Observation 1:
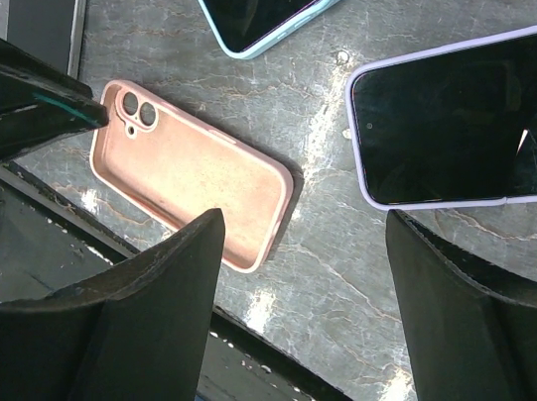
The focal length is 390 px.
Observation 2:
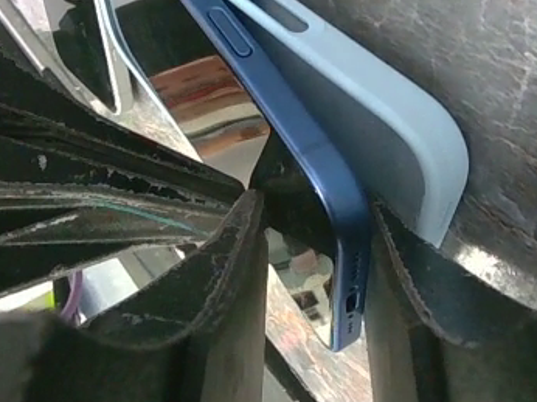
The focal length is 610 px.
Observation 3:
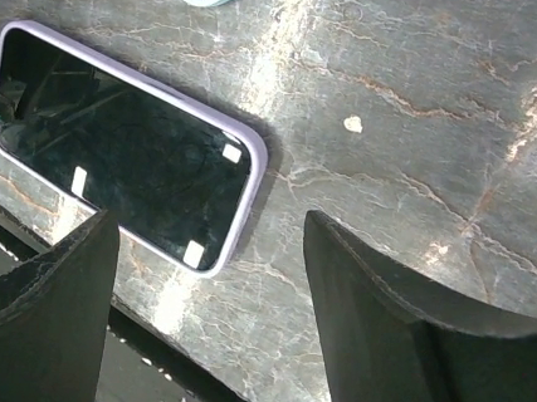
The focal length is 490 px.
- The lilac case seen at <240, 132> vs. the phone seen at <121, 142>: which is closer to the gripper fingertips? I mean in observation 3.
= lilac case
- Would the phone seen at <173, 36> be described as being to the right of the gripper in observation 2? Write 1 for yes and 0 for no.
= 0
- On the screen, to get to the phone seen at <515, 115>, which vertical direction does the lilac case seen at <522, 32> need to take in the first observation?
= down
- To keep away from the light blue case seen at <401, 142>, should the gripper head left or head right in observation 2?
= left
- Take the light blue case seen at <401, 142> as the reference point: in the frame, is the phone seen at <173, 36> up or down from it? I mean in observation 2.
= up
